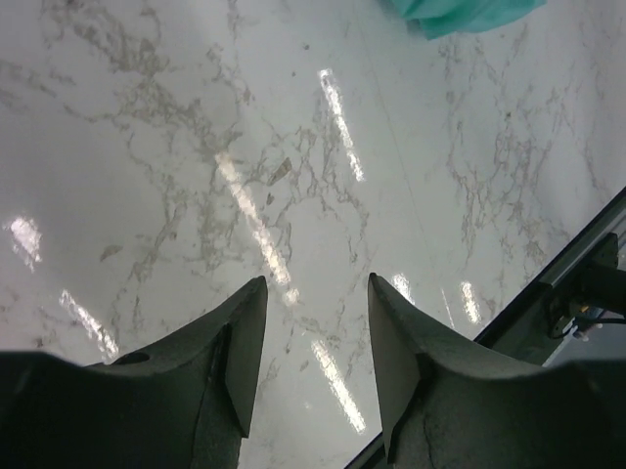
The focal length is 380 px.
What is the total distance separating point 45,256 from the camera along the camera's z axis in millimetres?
219

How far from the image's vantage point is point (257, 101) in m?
0.268

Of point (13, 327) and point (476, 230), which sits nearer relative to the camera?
point (13, 327)

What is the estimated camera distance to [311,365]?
338 millimetres

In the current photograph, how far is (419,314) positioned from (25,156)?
0.729 ft

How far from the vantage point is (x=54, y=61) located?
20.5 centimetres

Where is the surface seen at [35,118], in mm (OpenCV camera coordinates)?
(-153, -63, 205)

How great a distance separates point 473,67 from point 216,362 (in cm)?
39.5

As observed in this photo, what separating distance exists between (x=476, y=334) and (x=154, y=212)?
1.301 ft

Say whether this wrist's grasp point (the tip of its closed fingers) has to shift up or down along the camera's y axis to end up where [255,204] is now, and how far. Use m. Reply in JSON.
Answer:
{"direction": "up", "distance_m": 0.041}

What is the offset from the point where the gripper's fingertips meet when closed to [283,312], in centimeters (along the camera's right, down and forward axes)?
(-2.7, 4.4, 16.3)

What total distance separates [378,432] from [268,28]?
1.283 ft

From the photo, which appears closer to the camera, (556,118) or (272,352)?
(272,352)

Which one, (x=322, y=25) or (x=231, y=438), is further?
(x=322, y=25)

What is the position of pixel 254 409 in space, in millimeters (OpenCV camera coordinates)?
(-53, 144, 316)

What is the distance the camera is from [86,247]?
22.9 centimetres

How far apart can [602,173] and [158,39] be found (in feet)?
2.022

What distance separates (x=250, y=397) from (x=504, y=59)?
424 mm

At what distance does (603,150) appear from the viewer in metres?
0.552

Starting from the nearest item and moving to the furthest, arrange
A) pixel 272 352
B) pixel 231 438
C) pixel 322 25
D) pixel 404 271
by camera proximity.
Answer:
1. pixel 231 438
2. pixel 322 25
3. pixel 272 352
4. pixel 404 271

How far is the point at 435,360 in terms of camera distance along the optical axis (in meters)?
0.072

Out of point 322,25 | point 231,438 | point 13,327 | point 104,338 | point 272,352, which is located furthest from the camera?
point 272,352

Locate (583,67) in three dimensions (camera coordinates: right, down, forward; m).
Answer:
(0.336, -0.213, 0.481)

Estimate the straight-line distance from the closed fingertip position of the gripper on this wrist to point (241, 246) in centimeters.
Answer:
14.4

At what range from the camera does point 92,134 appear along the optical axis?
220 mm

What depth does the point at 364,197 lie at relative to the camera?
334mm

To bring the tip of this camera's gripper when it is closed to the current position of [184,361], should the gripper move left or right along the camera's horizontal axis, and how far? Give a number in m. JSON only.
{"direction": "left", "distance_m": 0.023}
